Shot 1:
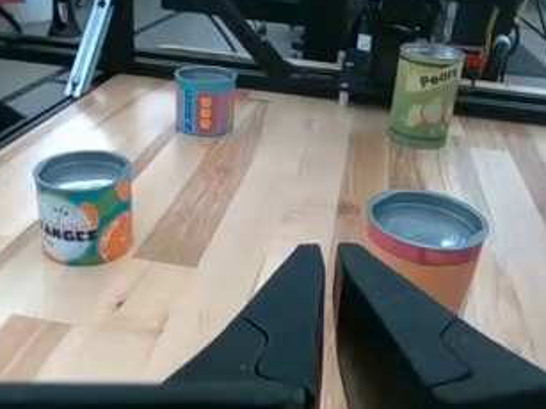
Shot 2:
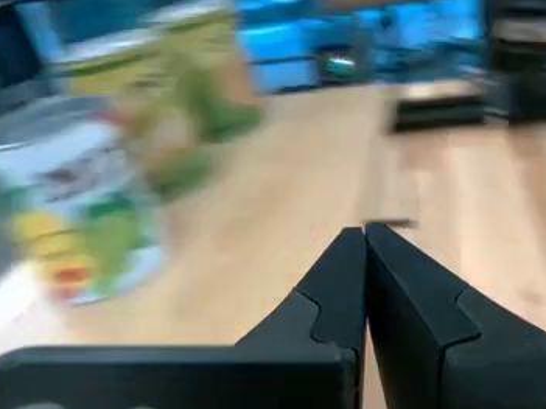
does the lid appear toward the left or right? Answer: left
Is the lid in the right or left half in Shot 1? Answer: right
